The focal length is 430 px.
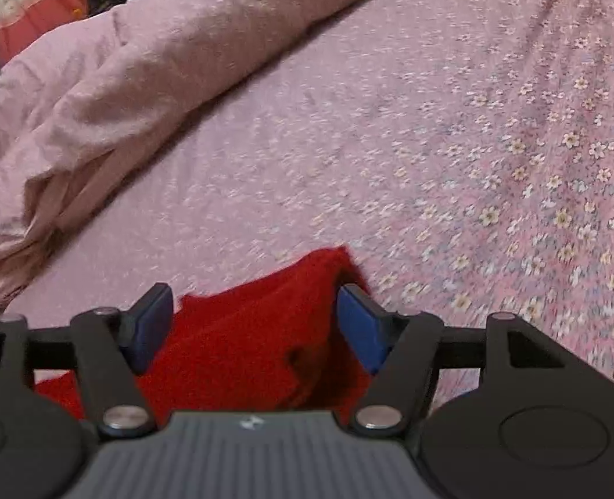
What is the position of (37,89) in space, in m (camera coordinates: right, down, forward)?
(-0.712, -0.410, 0.928)

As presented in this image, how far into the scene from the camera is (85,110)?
1.841ft

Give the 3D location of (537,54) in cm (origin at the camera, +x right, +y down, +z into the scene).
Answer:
(18.1, -13.9, 27.1)

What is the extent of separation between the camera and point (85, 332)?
0.271 ft

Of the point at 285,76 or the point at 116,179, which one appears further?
the point at 116,179

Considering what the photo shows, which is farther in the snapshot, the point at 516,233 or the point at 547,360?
the point at 516,233

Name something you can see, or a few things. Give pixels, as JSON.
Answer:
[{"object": "knit", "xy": [247, 342]}]

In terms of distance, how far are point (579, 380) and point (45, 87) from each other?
119.1cm

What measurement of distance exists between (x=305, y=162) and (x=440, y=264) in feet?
0.618

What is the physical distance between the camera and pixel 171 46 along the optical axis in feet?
1.728

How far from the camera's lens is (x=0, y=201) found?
0.643 metres

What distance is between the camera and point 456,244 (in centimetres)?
23.4

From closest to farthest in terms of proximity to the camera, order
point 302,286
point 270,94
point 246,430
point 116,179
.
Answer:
point 246,430, point 302,286, point 270,94, point 116,179

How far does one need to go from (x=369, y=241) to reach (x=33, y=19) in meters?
2.678

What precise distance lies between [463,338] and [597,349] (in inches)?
4.53

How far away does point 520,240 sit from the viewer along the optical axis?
8.21 inches

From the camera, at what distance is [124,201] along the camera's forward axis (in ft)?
1.955

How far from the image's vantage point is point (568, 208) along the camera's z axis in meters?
0.199
